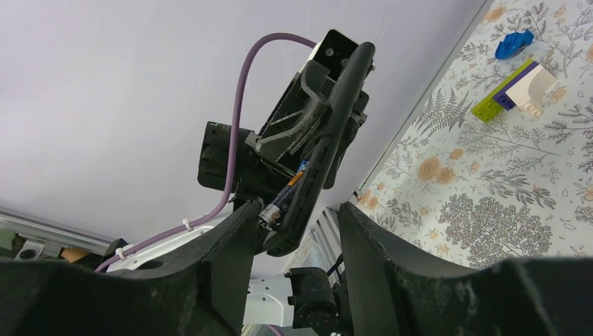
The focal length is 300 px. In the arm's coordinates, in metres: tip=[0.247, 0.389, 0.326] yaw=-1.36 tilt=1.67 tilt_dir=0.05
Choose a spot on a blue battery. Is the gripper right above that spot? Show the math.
Blue battery: at (287, 197)
Going straight down, the gripper lands at: (298, 208)
Error right in the image ≈ -0.001 m
Error up in the image ≈ 0.005 m
Image right, in the arm's axes = (cos(yaw), sin(yaw)) = (cos(-1.36), sin(-1.36)) = (0.209, -0.978)
Image up, in the arm's axes = (-sin(yaw), cos(yaw)) = (0.978, 0.209)
Move = error right · image right + error up · image up = -0.001 · (0.209, -0.978) + 0.005 · (0.978, 0.209) = (0.005, 0.002) m
Goal = tip + move = (0.247, 0.389) + (0.005, 0.002) = (0.252, 0.391) m
Distance to move = √(0.005² + 0.002²) = 0.005 m
Lined up (within 0.02 m)? 0.005 < 0.02, so yes
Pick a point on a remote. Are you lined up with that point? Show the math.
Remote: at (329, 140)
Going straight down, the gripper lands at: (298, 208)
Error right in the image ≈ 0.025 m
Error up in the image ≈ 0.031 m
Image right, in the arm's axes = (cos(yaw), sin(yaw)) = (cos(-1.36), sin(-1.36)) = (0.209, -0.978)
Image up, in the arm's axes = (-sin(yaw), cos(yaw)) = (0.978, 0.209)
Move = error right · image right + error up · image up = 0.025 · (0.209, -0.978) + 0.031 · (0.978, 0.209) = (0.036, -0.018) m
Goal = tip + move = (0.247, 0.389) + (0.036, -0.018) = (0.283, 0.371) m
Distance to move = √(0.036² + (-0.018)²) = 0.040 m
Lined up (within 0.02 m)? 0.040 ≥ 0.02, so no
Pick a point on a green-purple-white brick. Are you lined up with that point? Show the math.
Green-purple-white brick: at (518, 88)
Going straight down, the gripper lands at: (298, 208)
Error right in the image ≈ 0.101 m
Error up in the image ≈ 0.271 m
Image right, in the arm's axes = (cos(yaw), sin(yaw)) = (cos(-1.36), sin(-1.36)) = (0.209, -0.978)
Image up, in the arm's axes = (-sin(yaw), cos(yaw)) = (0.978, 0.209)
Move = error right · image right + error up · image up = 0.101 · (0.209, -0.978) + 0.271 · (0.978, 0.209) = (0.286, -0.042) m
Goal = tip + move = (0.247, 0.389) + (0.286, -0.042) = (0.533, 0.347) m
Distance to move = √(0.286² + (-0.042)²) = 0.289 m
Lined up (within 0.02 m)? 0.289 ≥ 0.02, so no
